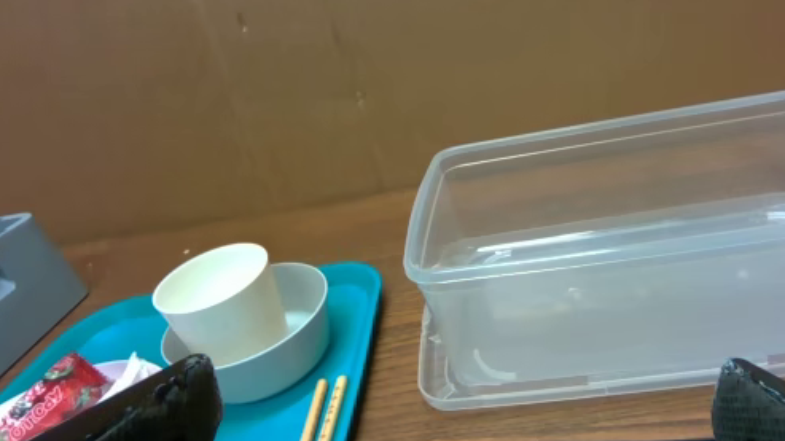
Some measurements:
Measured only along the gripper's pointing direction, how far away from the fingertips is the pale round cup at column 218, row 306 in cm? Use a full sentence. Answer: The fingertips would draw even with the pale round cup at column 218, row 306 after a forward move of 18.8 cm.
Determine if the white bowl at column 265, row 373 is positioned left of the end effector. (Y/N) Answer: Y
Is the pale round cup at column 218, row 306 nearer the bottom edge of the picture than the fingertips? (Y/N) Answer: N.
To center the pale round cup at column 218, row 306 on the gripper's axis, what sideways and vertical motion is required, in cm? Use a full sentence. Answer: To line the gripper up with the pale round cup at column 218, row 306 in its own frame, it should move 15.3 cm to the left and 12.4 cm down.
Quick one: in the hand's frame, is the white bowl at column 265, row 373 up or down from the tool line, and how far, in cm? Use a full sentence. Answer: The gripper's vertical error to the white bowl at column 265, row 373, expressed in its own frame, is 17.5 cm down.
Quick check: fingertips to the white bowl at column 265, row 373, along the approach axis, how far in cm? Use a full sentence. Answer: The gripper's remaining advance to be level with the white bowl at column 265, row 373 is 18.6 cm.
